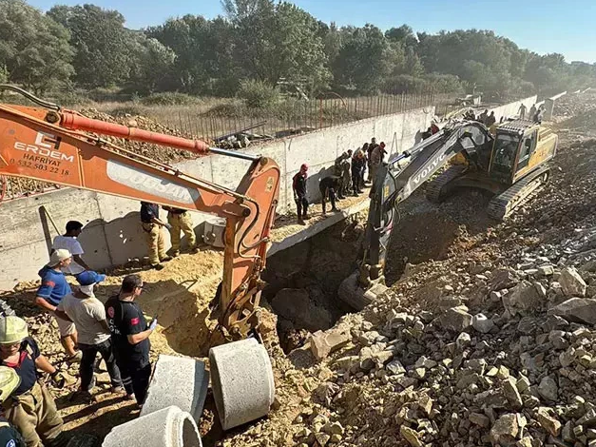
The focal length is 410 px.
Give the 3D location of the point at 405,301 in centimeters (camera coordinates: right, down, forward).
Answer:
(170, 122, 643)

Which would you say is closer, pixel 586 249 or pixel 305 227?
pixel 586 249

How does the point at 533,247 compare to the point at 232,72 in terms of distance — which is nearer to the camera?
the point at 533,247

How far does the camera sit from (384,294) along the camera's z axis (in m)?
7.17

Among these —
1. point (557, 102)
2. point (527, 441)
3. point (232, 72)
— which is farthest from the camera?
point (557, 102)

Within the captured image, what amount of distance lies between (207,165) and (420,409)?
257 inches

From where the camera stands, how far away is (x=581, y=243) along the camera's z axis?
6277 mm

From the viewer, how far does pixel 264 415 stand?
4505mm

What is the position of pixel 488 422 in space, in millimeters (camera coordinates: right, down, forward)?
(1630, 1706, 3451)

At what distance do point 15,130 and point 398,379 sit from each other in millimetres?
4406

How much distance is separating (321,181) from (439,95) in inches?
855

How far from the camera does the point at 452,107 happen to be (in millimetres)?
22500

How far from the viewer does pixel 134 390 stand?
4.48 meters

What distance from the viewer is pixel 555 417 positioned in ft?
10.6

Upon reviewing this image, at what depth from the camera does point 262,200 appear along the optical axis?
537 centimetres

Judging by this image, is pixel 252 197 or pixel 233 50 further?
pixel 233 50

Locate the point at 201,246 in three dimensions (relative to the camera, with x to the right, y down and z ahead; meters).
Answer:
(-1.96, 0.48, 8.67)

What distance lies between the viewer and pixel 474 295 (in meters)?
5.63

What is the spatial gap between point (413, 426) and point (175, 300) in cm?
449

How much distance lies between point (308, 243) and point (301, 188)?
1497 mm

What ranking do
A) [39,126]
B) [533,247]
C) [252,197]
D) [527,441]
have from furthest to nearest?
[533,247], [252,197], [39,126], [527,441]

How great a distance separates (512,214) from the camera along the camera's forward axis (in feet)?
30.8

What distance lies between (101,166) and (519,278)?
206 inches
